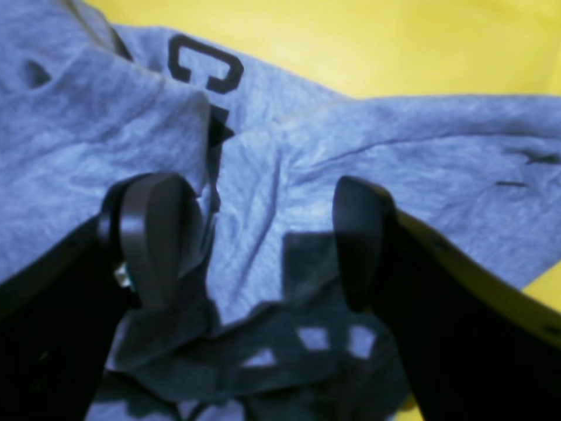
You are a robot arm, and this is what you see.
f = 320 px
Q1. Is point (x=521, y=255) out past 8.3 cm from the camera?
a. No b. Yes
A1. b

Q2. Give me the depth of point (x=45, y=145).
a. 11.5 cm b. 3.6 cm c. 2.0 cm d. 6.4 cm
A2. a

Q3. What's the z-distance of point (x=453, y=223) from the camera?
a. 13.7 cm b. 53.3 cm c. 27.0 cm
A3. a

Q4. For point (x=175, y=345) and point (x=154, y=302), whose distance to the camera is larger?
a. point (x=175, y=345) b. point (x=154, y=302)
A4. a

Q5. So how far away from us is point (x=228, y=49) in this picture?
a. 26.7 cm b. 13.2 cm c. 6.5 cm d. 3.2 cm
A5. b

Q6. What's the z-distance of point (x=304, y=119) from the camera?
a. 12.5 cm b. 7.0 cm
A6. a

Q7. how far is it point (x=154, y=302) to point (x=175, y=345)
a. 3.9 cm b. 8.0 cm c. 1.9 cm
A7. a

